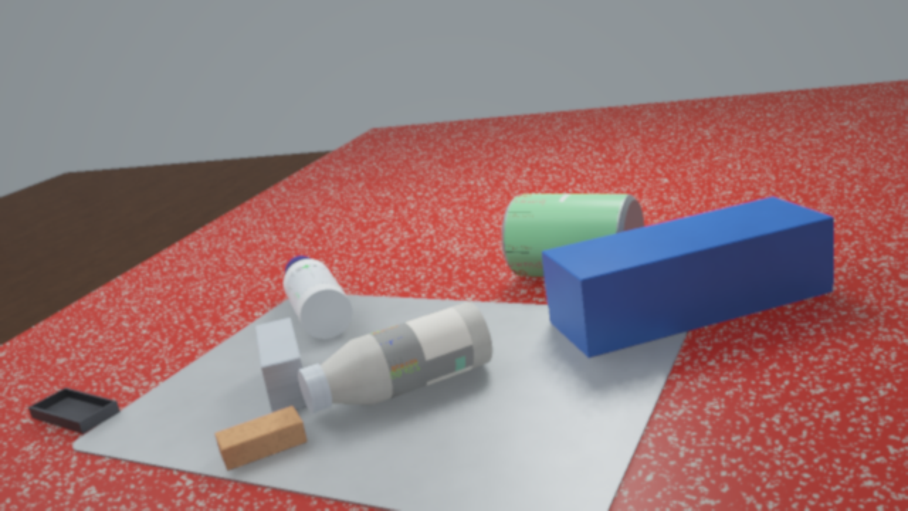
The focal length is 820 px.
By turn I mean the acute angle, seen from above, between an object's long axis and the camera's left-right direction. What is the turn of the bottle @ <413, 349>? 26 degrees
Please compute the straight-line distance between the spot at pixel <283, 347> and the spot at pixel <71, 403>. 18.5 cm
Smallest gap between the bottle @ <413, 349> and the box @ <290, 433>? 1.0 cm
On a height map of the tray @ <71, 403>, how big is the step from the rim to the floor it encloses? 0.8 cm
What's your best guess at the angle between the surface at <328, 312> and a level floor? 90 degrees
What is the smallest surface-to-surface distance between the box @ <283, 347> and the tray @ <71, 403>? 10.8 cm
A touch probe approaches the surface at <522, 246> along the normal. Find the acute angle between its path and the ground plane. 5 degrees
